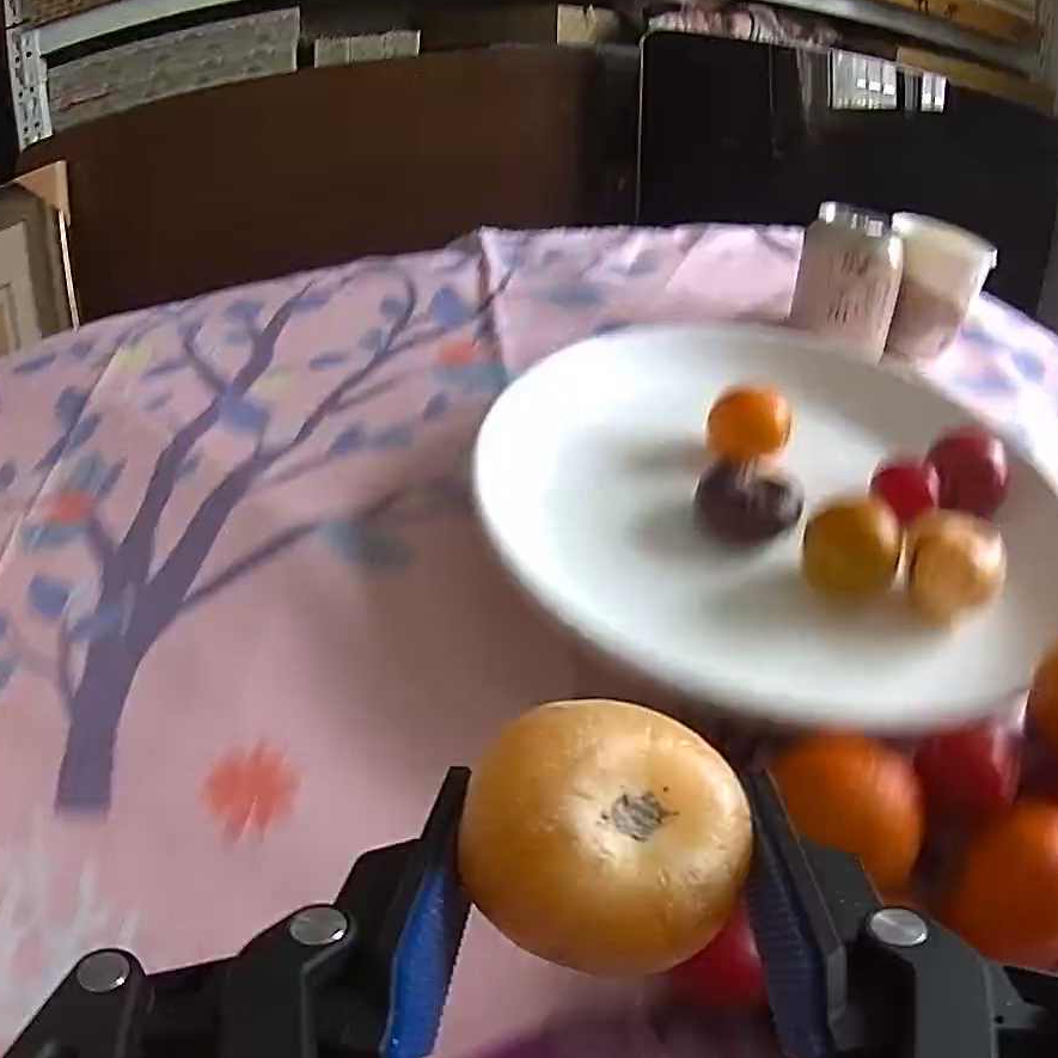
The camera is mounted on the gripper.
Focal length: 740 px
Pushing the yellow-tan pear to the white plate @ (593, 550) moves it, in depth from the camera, farther
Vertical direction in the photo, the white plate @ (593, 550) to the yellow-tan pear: down.
